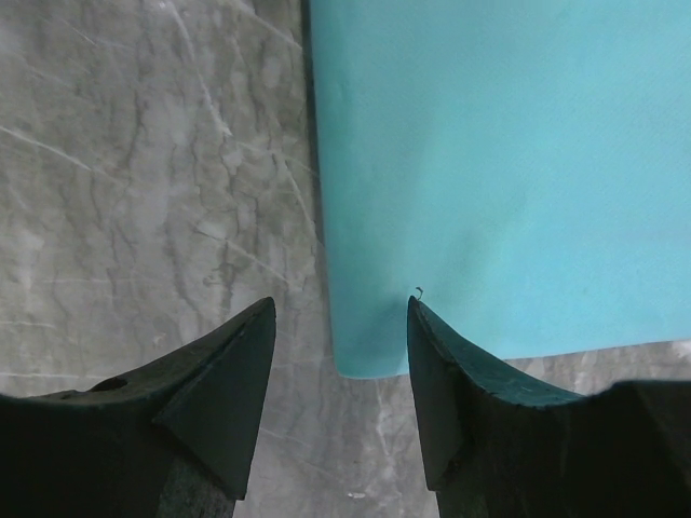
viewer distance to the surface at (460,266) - 17.5 centimeters
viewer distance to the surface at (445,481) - 8.5 centimeters
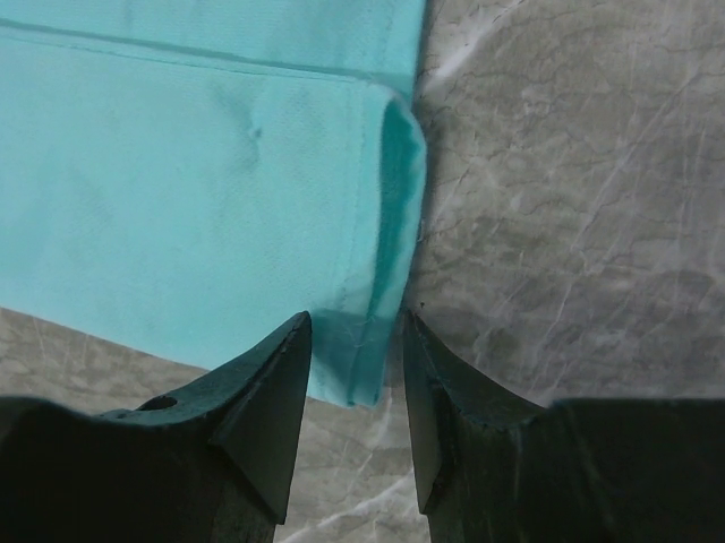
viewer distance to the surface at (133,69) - 15.4 centimeters
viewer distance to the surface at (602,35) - 12.1 centimeters
